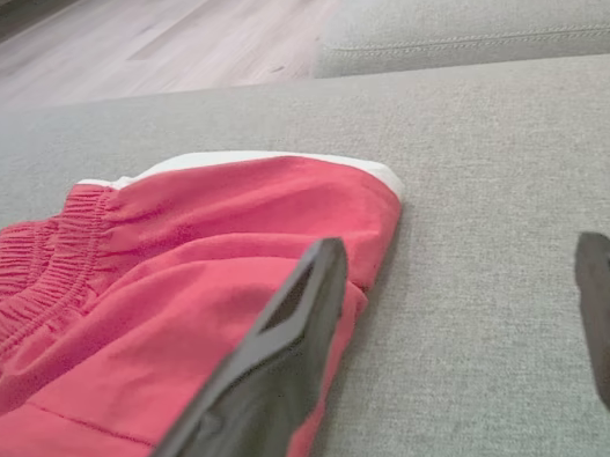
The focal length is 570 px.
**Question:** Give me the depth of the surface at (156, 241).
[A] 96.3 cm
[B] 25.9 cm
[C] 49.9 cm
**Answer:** B

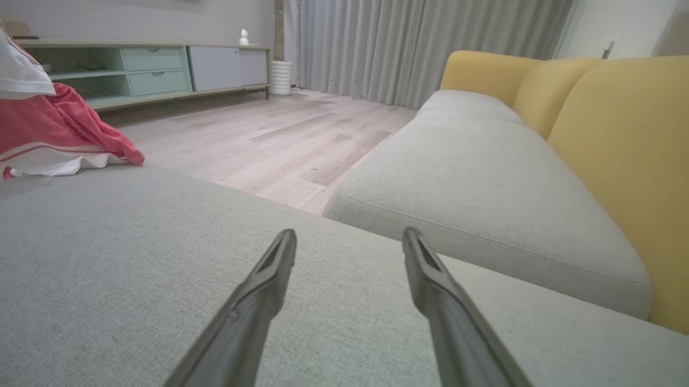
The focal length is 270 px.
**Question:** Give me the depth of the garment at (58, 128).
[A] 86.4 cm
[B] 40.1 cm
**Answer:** B

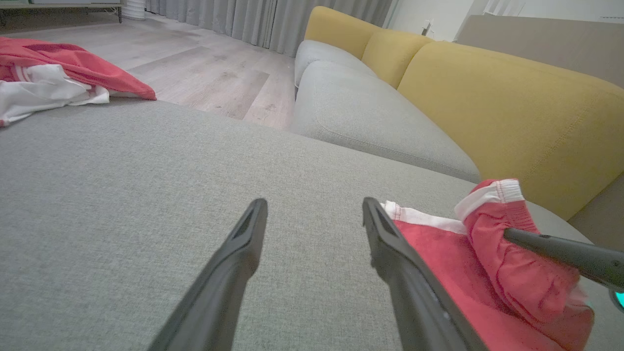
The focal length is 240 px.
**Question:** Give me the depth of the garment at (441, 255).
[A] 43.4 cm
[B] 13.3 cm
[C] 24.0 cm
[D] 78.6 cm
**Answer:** C

